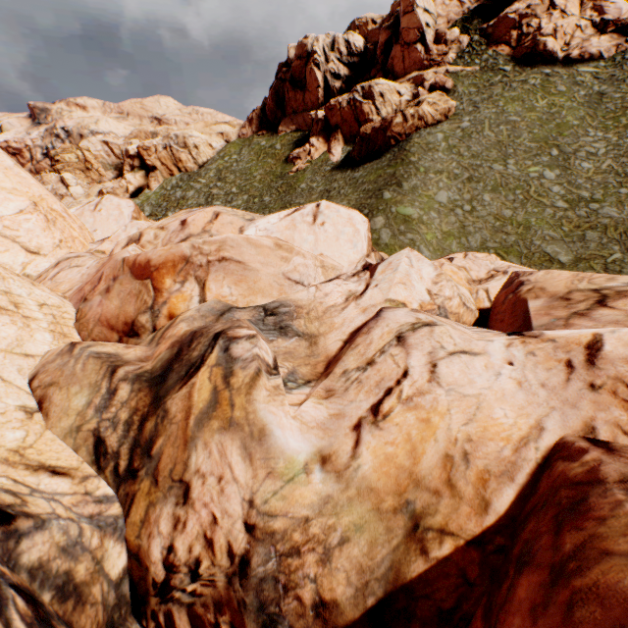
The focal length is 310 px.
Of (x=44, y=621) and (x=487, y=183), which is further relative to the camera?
(x=487, y=183)

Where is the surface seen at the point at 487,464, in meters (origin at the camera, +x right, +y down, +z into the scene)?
(2.75, 2.39, 4.99)

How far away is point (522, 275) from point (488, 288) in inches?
118

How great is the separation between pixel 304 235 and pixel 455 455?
385 inches

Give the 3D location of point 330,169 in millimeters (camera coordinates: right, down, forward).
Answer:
(1977, -17674, 38344)

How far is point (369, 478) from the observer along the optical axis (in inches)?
212

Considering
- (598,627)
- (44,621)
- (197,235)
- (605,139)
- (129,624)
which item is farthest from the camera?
(605,139)

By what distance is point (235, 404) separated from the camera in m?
5.92

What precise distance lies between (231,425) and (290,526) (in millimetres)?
1953

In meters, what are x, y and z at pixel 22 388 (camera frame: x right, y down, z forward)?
(-6.79, 1.72, 7.30)

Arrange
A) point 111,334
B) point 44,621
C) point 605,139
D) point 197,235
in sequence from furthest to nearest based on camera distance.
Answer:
1. point 605,139
2. point 197,235
3. point 111,334
4. point 44,621

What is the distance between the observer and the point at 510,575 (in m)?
3.83

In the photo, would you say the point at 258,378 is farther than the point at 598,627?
Yes

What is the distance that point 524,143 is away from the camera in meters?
29.2

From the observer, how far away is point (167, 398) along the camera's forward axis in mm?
6430

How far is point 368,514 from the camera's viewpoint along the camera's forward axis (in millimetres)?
5148

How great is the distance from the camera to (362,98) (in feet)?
131

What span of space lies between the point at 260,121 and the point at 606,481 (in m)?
60.8

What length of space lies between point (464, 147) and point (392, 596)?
35088mm

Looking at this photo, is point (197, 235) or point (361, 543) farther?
point (197, 235)

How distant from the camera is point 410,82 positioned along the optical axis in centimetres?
4081

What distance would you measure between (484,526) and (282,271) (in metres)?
8.23

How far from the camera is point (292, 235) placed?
12773mm
